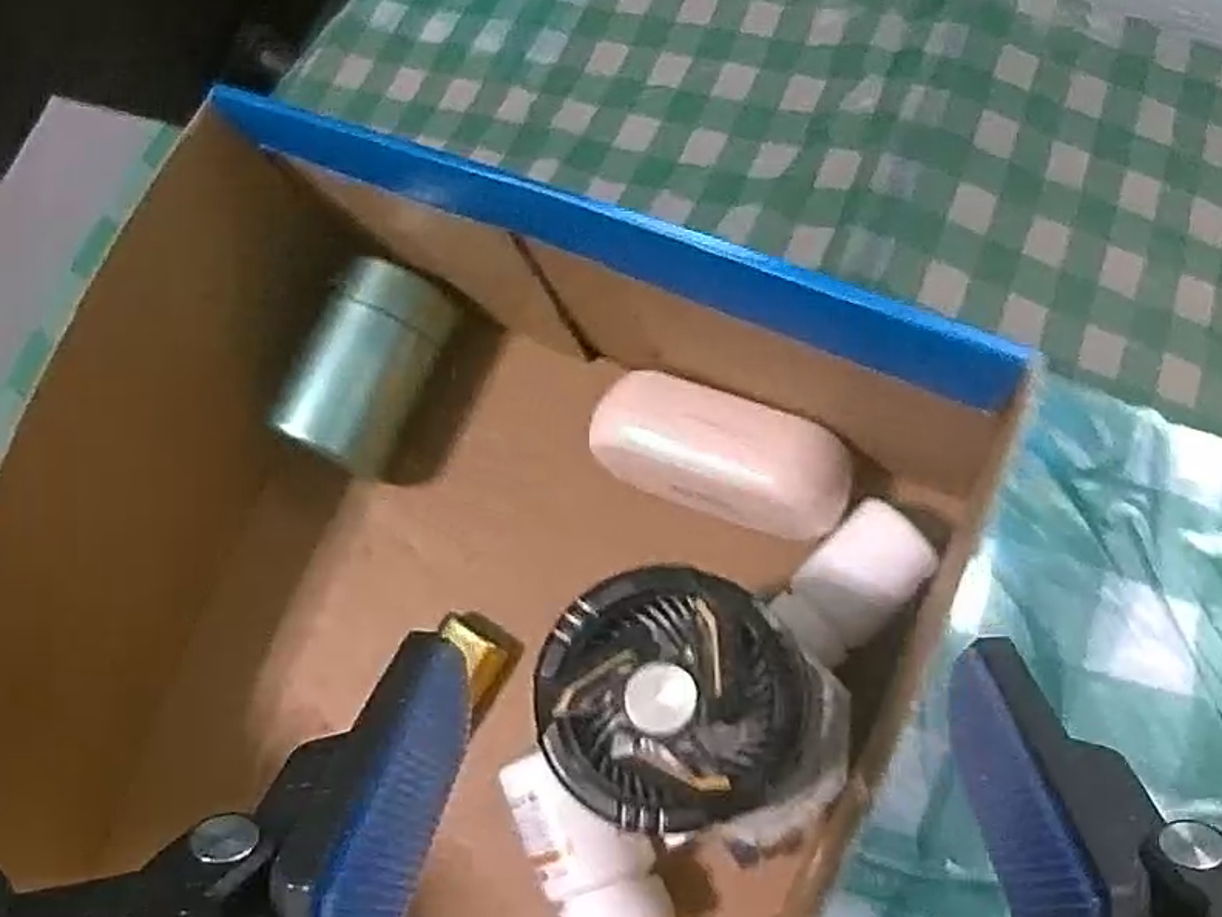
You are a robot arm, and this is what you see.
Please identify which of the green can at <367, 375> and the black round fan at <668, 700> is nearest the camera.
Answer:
the black round fan
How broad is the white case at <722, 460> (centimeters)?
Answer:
about 3.4 centimeters
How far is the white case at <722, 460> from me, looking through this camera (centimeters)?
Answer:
about 24.9 centimeters
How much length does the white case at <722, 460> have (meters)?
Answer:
about 0.075 meters
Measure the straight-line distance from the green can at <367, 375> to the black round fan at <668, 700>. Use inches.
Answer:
about 5.7 inches
